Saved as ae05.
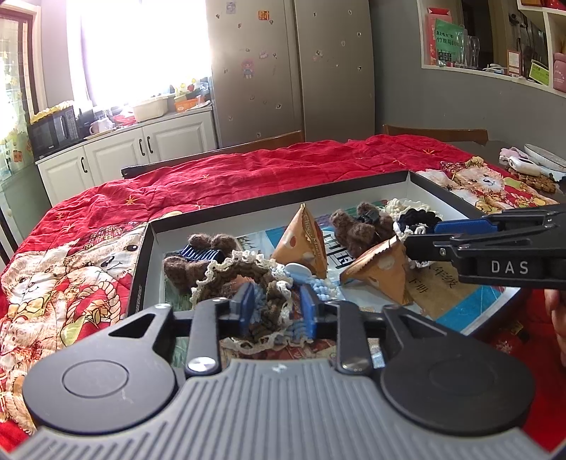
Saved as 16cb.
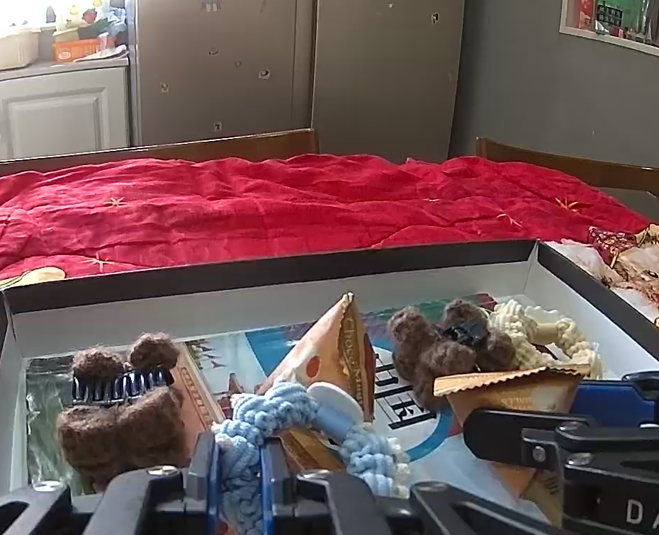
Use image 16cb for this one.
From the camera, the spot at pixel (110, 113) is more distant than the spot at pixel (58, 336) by 50 inches.
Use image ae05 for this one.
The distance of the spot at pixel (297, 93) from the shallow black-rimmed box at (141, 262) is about 50 inches.
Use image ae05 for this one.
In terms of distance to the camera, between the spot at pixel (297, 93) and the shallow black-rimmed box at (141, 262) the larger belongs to the spot at pixel (297, 93).
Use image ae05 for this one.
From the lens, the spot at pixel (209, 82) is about 46 inches away.
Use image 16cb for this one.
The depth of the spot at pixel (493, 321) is 10 inches.
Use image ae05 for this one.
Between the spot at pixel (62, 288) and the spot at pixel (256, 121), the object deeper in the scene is the spot at pixel (256, 121).
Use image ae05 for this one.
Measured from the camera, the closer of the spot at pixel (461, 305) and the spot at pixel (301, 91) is the spot at pixel (461, 305).
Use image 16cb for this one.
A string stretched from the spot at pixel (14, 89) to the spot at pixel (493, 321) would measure 62 inches.
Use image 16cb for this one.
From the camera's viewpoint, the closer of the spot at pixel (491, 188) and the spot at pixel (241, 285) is the spot at pixel (241, 285).
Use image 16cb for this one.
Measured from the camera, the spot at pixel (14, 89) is 52 inches away.
